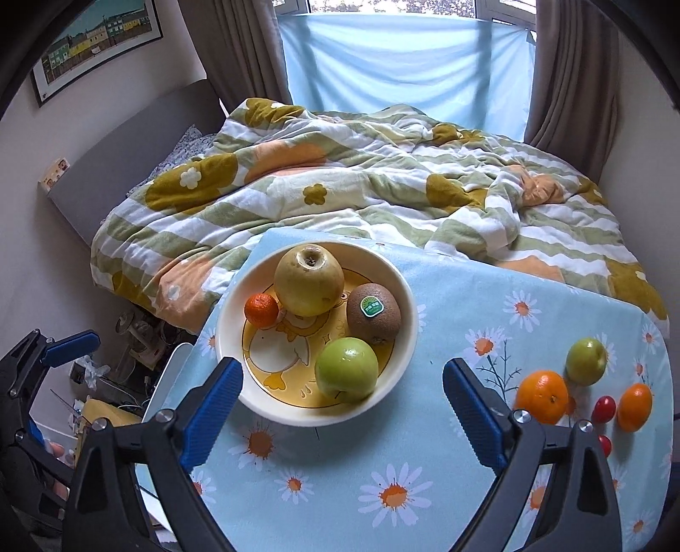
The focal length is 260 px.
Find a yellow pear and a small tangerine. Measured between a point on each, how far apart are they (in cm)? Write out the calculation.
Yellow pear: at (308, 280), depth ~ 23.4 cm
Small tangerine: at (260, 310), depth ~ 25.4 cm
Gap in the image plane ~ 5.9 cm
Depth gap = 25.4 - 23.4 = 2.0 cm
Straight-line distance = sqrt(gap in the image plane**2 + depth gap**2) = sqrt(5.9**2 + 2.0**2) = 6.2 cm
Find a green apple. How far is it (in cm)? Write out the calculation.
Position in the image: (347, 370)
Opposite edges: (317, 360), (378, 374)
Apparent span = sqrt((378 - 317)**2 + (374 - 360)**2) = 63 px
Actual span ~ 4.9 cm
Distance = focal length * actual span / apparent span = 260 * 4.9 / 63 = 20.2 cm
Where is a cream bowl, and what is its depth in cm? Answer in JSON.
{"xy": [400, 340], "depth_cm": 23.2}
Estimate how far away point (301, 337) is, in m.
0.263
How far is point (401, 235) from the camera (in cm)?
55.8
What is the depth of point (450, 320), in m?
0.259
